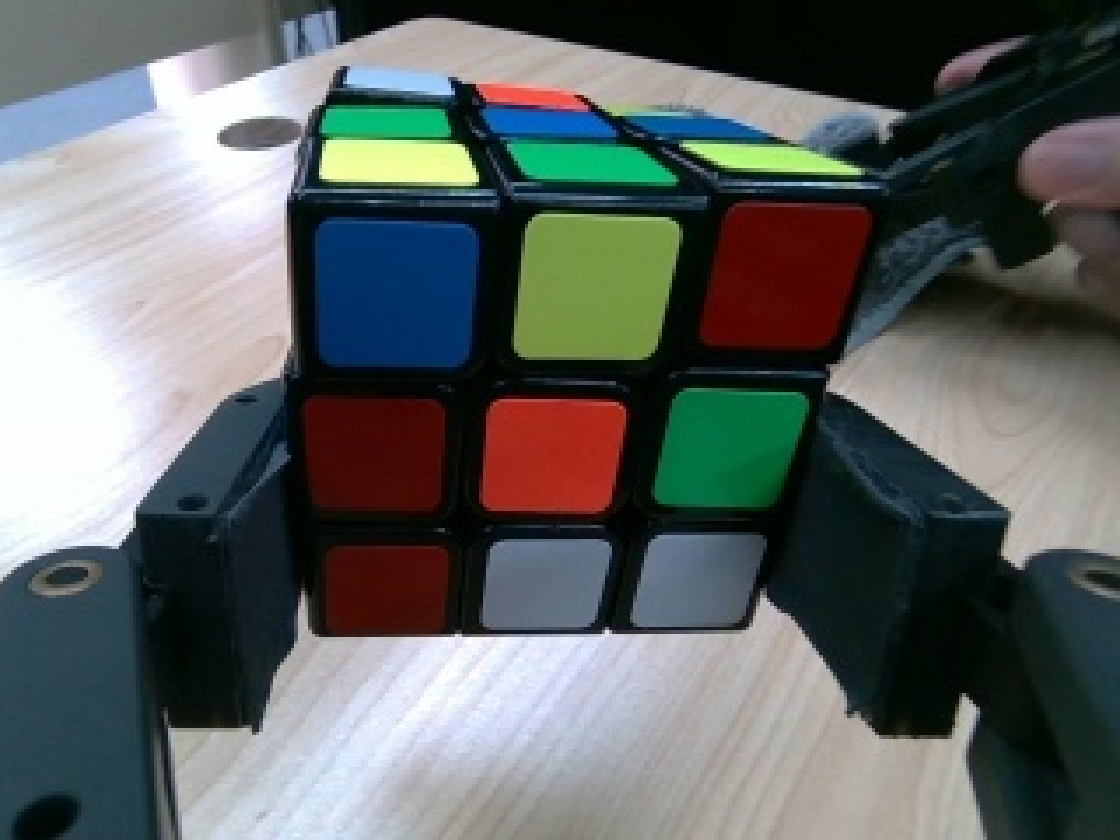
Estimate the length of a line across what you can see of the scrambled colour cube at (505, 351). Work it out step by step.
Real size ~ 5.8 cm
Edge pixels: (295, 351), (838, 351)
Size in pixels = 838 - 295 = 543 px
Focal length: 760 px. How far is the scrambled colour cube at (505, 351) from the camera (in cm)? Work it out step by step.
Distance from the camera = focal length * real size / size in pixels = 760 * 5.8 / 543 = 8.1 cm
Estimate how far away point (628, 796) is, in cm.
16.0
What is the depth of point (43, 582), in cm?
7.0
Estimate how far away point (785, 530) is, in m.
0.092
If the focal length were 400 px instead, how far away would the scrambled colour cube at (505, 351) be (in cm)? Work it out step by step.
Distance from the camera = focal length * real size / size in pixels = 400 * 5.8 / 543 = 4.3 cm
